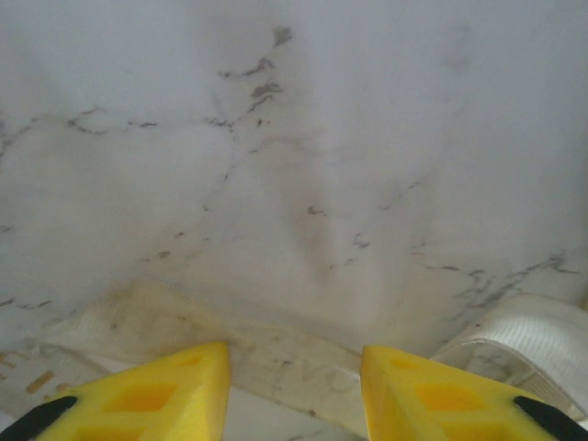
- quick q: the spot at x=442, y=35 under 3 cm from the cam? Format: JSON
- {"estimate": false}
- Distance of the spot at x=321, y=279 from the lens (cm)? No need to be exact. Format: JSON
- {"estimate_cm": 9}
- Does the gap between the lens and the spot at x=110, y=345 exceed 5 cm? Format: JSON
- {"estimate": true}
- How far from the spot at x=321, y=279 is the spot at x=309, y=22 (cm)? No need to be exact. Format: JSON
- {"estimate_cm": 6}
